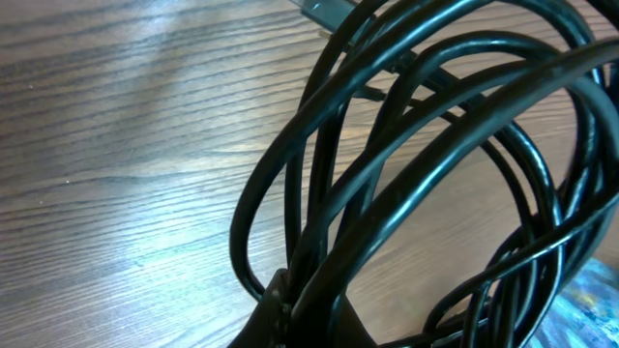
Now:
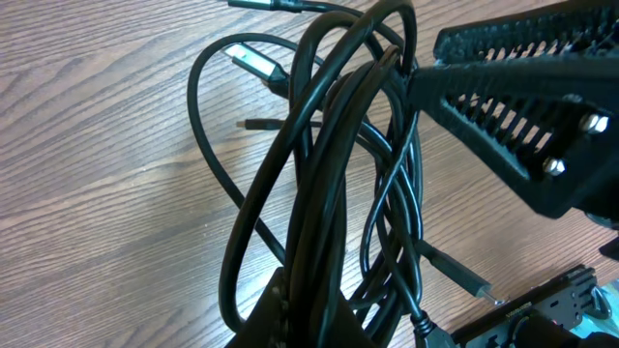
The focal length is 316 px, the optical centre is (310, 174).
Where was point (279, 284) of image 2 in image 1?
on the gripper
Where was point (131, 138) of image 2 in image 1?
[48, 128]
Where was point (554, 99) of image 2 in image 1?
moved
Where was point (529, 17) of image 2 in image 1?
moved
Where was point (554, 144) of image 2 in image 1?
moved
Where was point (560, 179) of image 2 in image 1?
moved
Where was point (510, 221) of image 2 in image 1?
[458, 264]
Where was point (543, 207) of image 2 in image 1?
moved
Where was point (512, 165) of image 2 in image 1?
moved
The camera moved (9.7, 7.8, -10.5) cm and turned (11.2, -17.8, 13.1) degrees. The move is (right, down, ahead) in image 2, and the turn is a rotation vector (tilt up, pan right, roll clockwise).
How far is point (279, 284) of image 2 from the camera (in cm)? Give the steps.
In image 1: it moves with the camera, so can't triangulate
Depth by eye ≈ 8.0 cm
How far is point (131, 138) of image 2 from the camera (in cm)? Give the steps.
In image 1: (48, 128)
Lens distortion: small
With the camera's turn undone = (48, 128) rotated by (-11.2, 17.8, -13.1) degrees = (185, 233)
Shift in y = 233 − 138 = 95 px
Pixels from centre = 233 − 174 = 59 px
Depth = (focal length × move down − pixels from centre × move ahead) ÷ shift = (316 × 7.8 − 59 × (-10.5)) ÷ 95 = (2464.8 − (-619.5)) ÷ 95 = 3084.3 ÷ 95 = 32.5 cm
